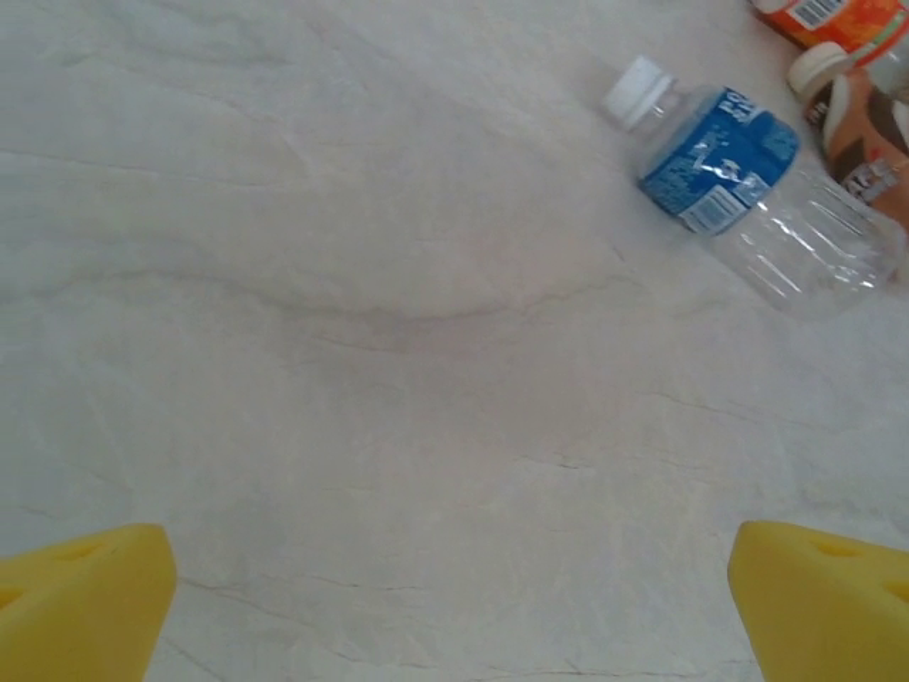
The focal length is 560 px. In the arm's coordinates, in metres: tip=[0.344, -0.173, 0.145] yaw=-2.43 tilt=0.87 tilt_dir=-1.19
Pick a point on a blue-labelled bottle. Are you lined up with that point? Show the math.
Blue-labelled bottle: pixel (720, 166)
Spot straight below the gripper: (326, 551)
Offset right in the image: about 0.161 m
Offset up in the image: about 0.166 m
Image right, in the arm's axes = (cos(yaw), sin(yaw)) = (cos(-2.43), sin(-2.43)) = (-0.757, -0.653)
Image up, in the arm's axes = (-sin(yaw), cos(yaw)) = (0.653, -0.757)
Move = offset right * image right + offset up * image up = 0.161 * (-0.757, -0.653) + 0.166 * (0.653, -0.757) = (-0.013, -0.231) m
Target = tip + move = (0.344, -0.173) + (-0.013, -0.231) = (0.331, -0.404) m
Distance to move = sqrt((-0.013)^2 + (-0.231)^2) = 0.231 m
Lined up (within 0.02 m)? 0.231 >= 0.02, so no
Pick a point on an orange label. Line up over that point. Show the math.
Orange label: pixel (867, 27)
Spot straight below the gripper: (326, 551)
Offset right in the image: about 0.316 m
Offset up in the image: about 0.313 m
Image right, in the arm's axes = (cos(yaw), sin(yaw)) = (cos(-2.43), sin(-2.43)) = (-0.757, -0.653)
Image up, in the arm's axes = (-sin(yaw), cos(yaw)) = (0.653, -0.757)
Move = offset right * image right + offset up * image up = 0.316 * (-0.757, -0.653) + 0.313 * (0.653, -0.757) = (-0.035, -0.443) m
Target = tip + move = (0.344, -0.173) + (-0.035, -0.443) = (0.309, -0.616) m
Distance to move = sqrt((-0.035)^2 + (-0.443)^2) = 0.444 m
Already lined up (within 0.02 m)? 0.444 >= 0.02, so no
